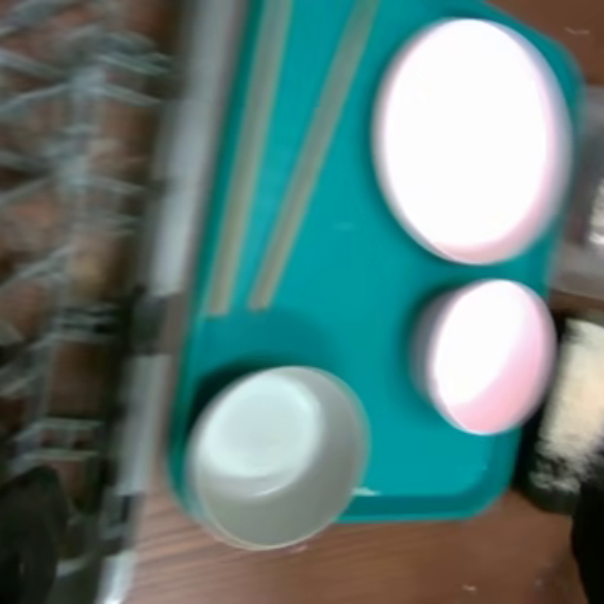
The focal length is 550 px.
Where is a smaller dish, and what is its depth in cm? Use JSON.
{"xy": [277, 453], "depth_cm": 39.3}
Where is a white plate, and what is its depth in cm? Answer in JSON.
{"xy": [472, 119], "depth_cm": 43.6}
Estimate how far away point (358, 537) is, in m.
0.440
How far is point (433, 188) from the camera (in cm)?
42.6
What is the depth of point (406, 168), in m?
0.411
